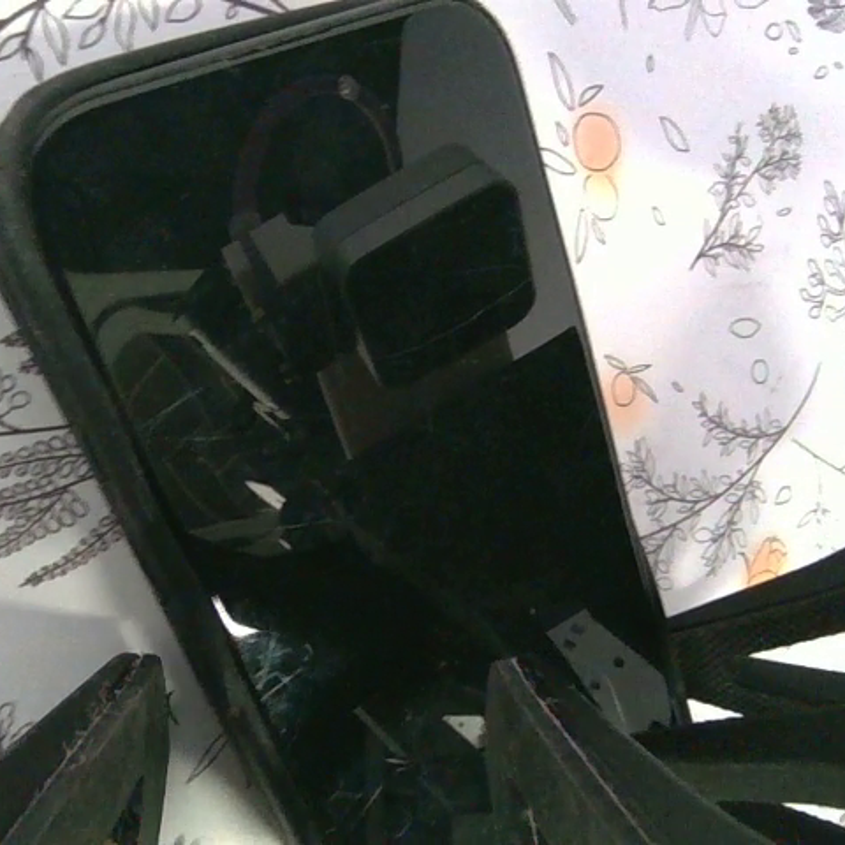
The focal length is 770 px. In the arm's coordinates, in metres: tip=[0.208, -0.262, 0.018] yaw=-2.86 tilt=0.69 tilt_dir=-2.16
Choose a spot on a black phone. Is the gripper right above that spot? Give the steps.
Black phone: pixel (266, 229)
Going straight down, the gripper lands at: (323, 692)
Gap right in the image ≈ -0.007 m
Gap up in the image ≈ 0.057 m
Image right, in the arm's axes = (cos(yaw), sin(yaw)) = (cos(-2.86), sin(-2.86)) = (-0.961, -0.278)
Image up, in the arm's axes = (-sin(yaw), cos(yaw)) = (0.278, -0.961)
Move = gap right · image right + gap up · image up = -0.007 · (-0.961, -0.278) + 0.057 · (0.278, -0.961) = (0.023, -0.053) m
New position = tip + move = (0.208, -0.262) + (0.023, -0.053) = (0.231, -0.315) m
Distance to move = √(0.023² + (-0.053)²) = 0.058 m
Lined up (within 0.02 m)? 0.058 ≥ 0.02, so no
